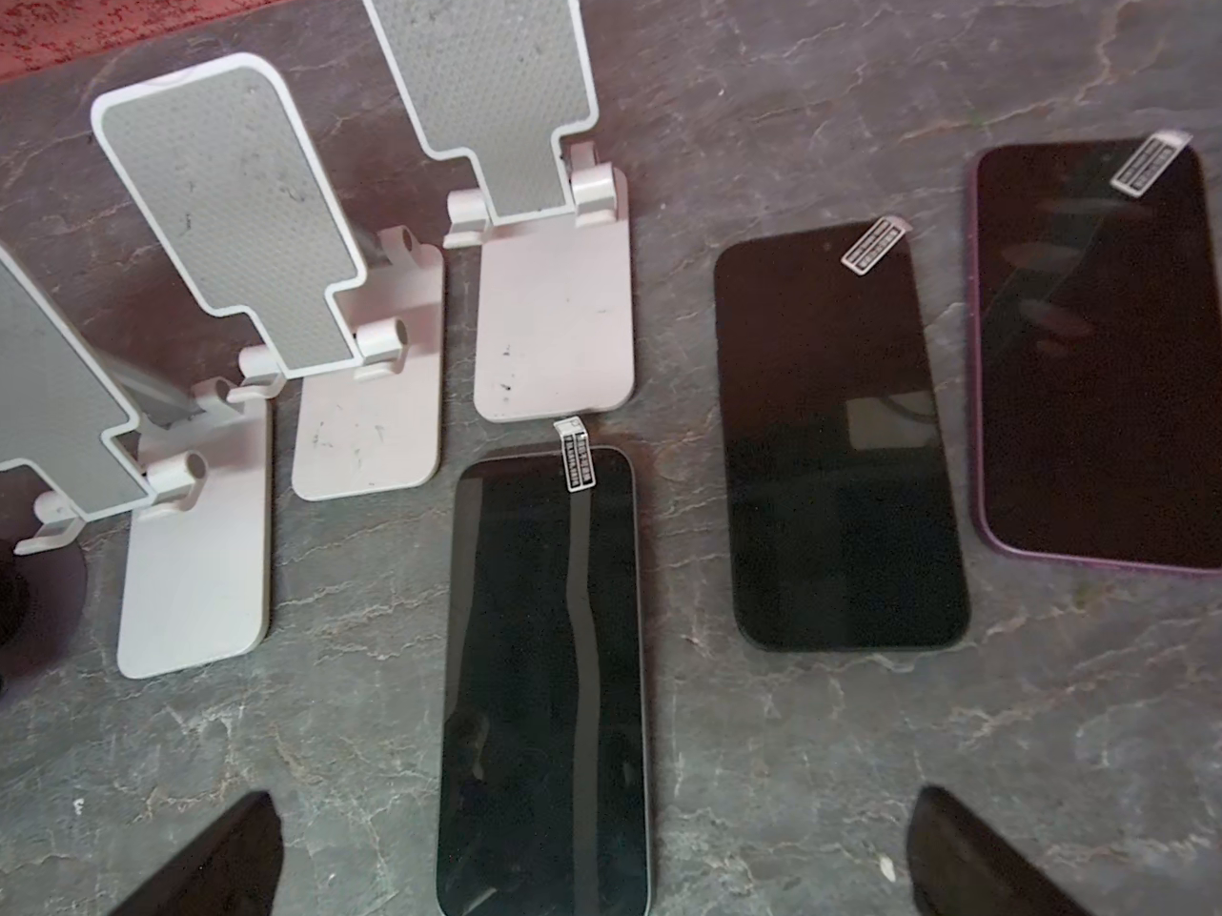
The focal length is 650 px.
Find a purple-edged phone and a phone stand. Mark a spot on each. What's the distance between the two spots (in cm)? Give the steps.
Purple-edged phone: pixel (1100, 368), depth ≈ 21.0 cm
Phone stand: pixel (204, 137), depth ≈ 19.6 cm
Gap in the image plane ≈ 29.1 cm
Depth gap = 21.0 - 19.6 = 1.4 cm
Total distance = √(gap in the image plane² + depth gap²) = √(29.1² + 1.4²) = 29.1 cm
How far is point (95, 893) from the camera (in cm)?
23.8
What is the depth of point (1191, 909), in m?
0.169
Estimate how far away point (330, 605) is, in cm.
25.6
